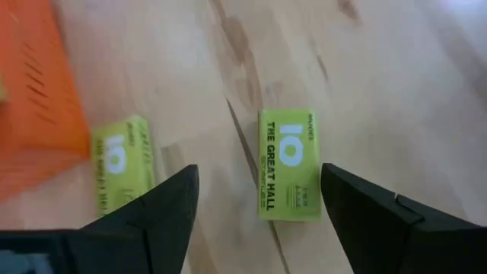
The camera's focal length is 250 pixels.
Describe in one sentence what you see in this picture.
Two yellow-green items with white markings lie on a light wooden surface, one of them between dark gripper fingers, with an orange object at the left edge.
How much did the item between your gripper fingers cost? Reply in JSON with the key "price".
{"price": "can't tell from the photo"}
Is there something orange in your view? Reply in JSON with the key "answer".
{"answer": "yes"}
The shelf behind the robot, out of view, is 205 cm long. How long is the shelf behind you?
205 cm
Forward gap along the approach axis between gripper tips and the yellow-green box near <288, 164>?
Roughly 0.7 cm.
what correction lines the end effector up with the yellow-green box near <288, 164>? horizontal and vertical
1.1 cm to the right, then 0.3 cm up.
